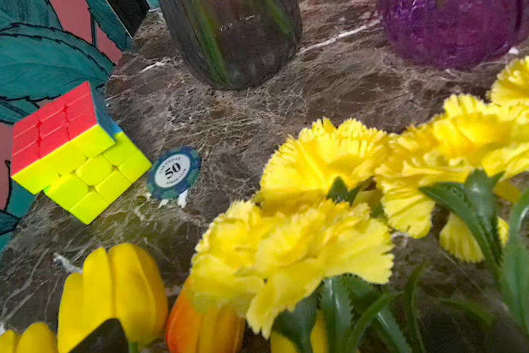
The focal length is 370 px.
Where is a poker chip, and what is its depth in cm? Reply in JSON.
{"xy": [173, 174], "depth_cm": 25.1}
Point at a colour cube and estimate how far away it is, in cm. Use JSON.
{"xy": [78, 150], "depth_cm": 22.2}
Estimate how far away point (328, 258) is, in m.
0.116
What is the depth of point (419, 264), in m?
0.171
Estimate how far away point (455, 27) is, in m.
0.226
